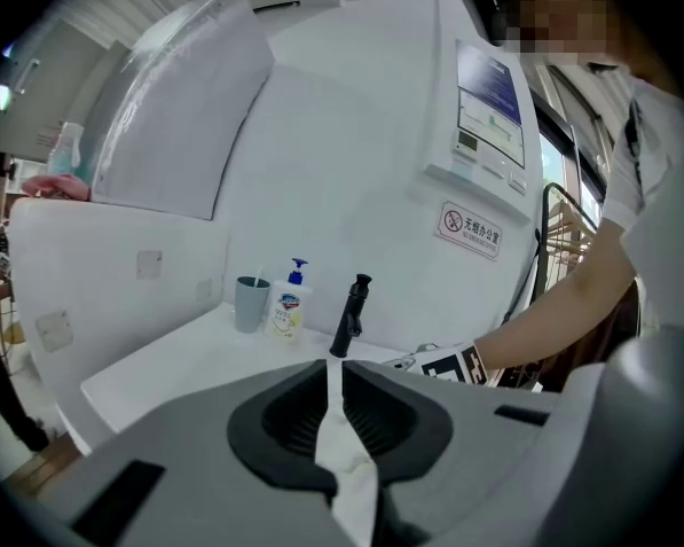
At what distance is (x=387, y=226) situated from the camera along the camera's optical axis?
47.5 centimetres

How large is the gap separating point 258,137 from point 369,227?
470 mm

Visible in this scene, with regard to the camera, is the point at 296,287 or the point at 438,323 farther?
the point at 438,323

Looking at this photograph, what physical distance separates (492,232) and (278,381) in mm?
688

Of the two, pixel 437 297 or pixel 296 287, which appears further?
pixel 437 297

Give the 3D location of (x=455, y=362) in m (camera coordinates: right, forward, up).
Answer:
(0.132, 0.167, -0.103)

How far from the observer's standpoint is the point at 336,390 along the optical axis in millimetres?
290

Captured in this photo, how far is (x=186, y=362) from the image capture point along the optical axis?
21.1cm

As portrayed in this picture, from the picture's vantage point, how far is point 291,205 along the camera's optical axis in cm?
47.1

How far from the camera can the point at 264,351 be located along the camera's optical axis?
13.02 inches

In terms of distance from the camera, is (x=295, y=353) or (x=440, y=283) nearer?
(x=295, y=353)

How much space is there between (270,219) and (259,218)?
0.125ft

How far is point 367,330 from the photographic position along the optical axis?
1.661ft

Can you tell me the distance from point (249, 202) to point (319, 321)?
0.42 meters

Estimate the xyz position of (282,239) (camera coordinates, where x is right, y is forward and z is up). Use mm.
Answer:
(-173, 482, 101)

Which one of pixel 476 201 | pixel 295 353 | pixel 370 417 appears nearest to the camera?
pixel 370 417

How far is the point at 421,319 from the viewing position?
501 millimetres

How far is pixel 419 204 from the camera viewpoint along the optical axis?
0.47 m

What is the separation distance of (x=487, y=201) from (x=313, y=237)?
0.57m

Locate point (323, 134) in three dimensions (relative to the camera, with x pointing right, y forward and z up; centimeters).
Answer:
(-5.2, 44.4, 42.4)

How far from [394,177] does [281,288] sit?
0.44m

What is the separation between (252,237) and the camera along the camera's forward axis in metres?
0.48

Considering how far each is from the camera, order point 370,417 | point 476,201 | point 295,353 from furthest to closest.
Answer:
point 476,201 → point 295,353 → point 370,417
